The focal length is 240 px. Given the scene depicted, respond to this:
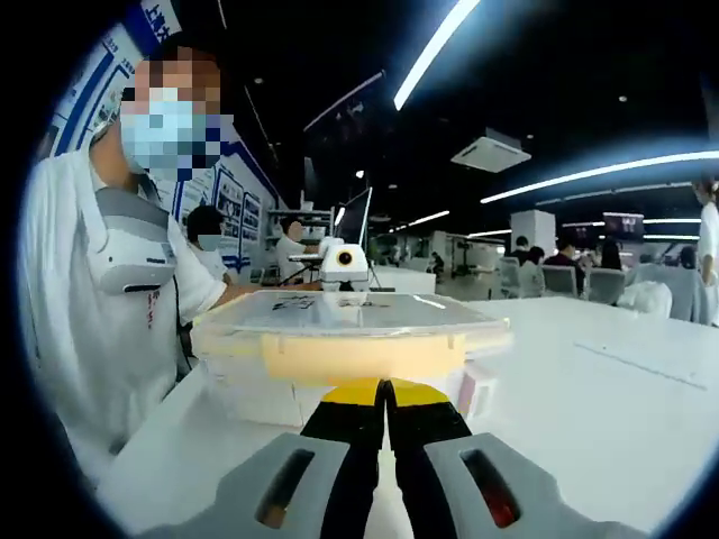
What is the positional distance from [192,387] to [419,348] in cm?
23.0

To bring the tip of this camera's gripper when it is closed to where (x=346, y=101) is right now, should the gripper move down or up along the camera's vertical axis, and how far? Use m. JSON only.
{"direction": "up", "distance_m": 0.783}

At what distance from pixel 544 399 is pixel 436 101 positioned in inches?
121.64

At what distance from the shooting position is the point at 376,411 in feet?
0.28

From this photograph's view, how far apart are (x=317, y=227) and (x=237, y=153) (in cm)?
272.5

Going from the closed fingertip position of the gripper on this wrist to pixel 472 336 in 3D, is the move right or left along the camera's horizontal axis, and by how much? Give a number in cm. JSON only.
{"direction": "right", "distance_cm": 4.9}

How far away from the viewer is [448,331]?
142 millimetres

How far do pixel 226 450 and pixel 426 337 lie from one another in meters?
0.16

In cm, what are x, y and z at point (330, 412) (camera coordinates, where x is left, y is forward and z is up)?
(1.9, 8.0, -5.4)

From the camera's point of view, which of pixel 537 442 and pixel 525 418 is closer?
pixel 537 442

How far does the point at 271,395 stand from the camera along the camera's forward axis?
0.440ft

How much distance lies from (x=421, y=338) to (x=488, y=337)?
5.1cm

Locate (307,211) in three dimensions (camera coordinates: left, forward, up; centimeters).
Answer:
(159.0, 491.7, 136.4)

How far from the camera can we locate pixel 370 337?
128 millimetres

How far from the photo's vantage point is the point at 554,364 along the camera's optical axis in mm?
254

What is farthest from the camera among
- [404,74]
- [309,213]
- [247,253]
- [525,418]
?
[309,213]

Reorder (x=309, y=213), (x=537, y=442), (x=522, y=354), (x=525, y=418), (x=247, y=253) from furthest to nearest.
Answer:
(x=309, y=213) > (x=247, y=253) > (x=522, y=354) > (x=525, y=418) > (x=537, y=442)

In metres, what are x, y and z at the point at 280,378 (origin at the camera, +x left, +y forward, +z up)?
(0.058, 0.119, -0.061)

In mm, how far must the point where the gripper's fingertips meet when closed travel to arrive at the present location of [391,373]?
6

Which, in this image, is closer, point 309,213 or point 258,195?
point 258,195

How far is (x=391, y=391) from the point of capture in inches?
3.89

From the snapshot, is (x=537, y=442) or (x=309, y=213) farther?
(x=309, y=213)

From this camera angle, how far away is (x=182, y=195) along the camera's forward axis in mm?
1472

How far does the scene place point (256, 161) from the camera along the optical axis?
336.4 cm

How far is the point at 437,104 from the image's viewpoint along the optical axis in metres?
2.33

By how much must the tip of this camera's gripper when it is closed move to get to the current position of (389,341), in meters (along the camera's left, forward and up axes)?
(0.006, 0.002, 0.017)

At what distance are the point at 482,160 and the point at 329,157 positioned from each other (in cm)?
320.2
